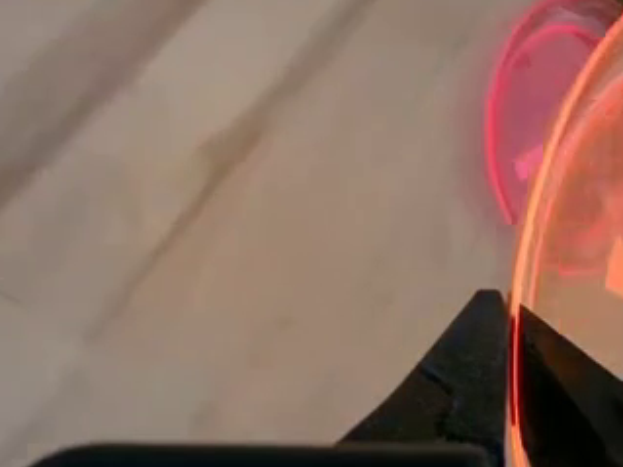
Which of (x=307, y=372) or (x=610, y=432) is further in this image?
(x=307, y=372)

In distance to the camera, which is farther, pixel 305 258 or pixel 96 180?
pixel 305 258

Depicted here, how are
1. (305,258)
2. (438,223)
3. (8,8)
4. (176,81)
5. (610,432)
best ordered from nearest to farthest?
(610,432), (8,8), (176,81), (305,258), (438,223)

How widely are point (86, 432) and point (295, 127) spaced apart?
0.13 metres

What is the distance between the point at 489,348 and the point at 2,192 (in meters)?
0.18

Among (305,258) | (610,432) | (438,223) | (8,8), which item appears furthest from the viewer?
(438,223)

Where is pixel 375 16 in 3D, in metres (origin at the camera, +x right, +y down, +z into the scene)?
(0.028, -0.094, 0.270)

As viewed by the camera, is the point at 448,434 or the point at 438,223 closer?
the point at 448,434

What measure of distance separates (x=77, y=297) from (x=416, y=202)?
0.14 meters

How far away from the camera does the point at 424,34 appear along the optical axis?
11.13 inches

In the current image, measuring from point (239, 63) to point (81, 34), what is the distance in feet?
0.17

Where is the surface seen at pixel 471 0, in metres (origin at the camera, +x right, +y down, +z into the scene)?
(0.077, -0.113, 0.294)

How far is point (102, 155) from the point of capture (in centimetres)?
22.7

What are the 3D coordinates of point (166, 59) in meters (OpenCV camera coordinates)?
(-0.049, -0.061, 0.233)

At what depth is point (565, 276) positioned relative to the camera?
0.12 metres

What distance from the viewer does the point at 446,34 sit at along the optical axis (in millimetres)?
288

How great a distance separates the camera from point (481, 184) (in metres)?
0.31

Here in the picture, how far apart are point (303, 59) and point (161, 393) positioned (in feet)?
0.45

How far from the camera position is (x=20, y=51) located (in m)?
0.21

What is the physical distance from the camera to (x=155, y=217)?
0.24 metres

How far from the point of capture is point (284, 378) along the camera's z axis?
0.26 meters

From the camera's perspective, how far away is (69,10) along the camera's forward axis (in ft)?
0.72

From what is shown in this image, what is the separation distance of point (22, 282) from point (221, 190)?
69 millimetres
